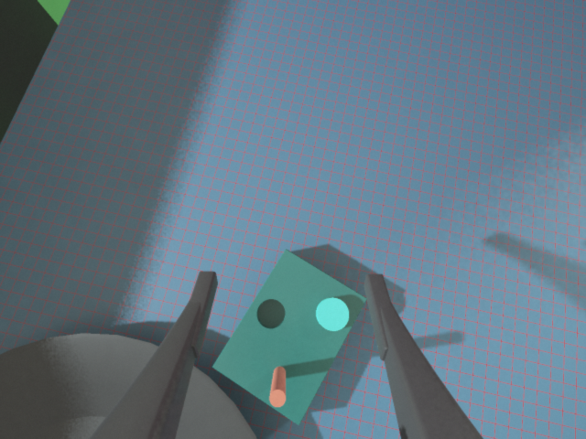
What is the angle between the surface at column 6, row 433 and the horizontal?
17 degrees
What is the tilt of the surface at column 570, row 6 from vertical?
90 degrees
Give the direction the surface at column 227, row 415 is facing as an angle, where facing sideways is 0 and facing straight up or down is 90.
70 degrees
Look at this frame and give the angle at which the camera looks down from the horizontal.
77 degrees
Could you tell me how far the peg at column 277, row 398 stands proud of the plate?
2 inches
